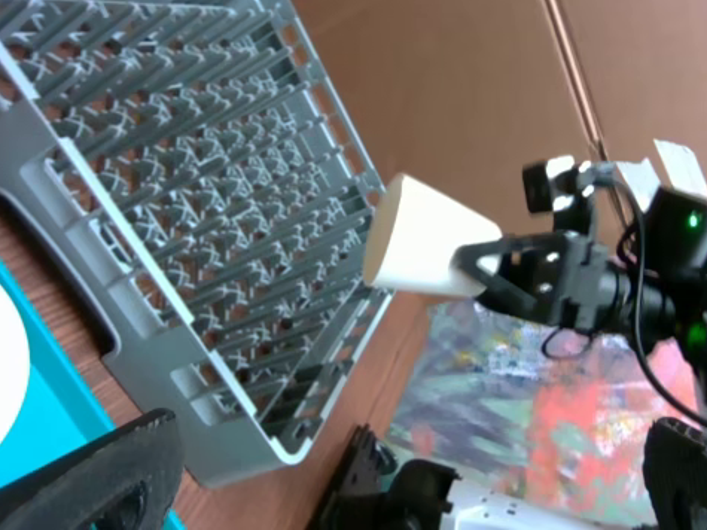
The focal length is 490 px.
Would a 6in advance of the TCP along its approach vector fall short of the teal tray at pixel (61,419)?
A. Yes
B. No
A
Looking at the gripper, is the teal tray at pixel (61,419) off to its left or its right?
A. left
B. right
A
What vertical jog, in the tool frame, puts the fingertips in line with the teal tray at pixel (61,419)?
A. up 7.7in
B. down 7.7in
B
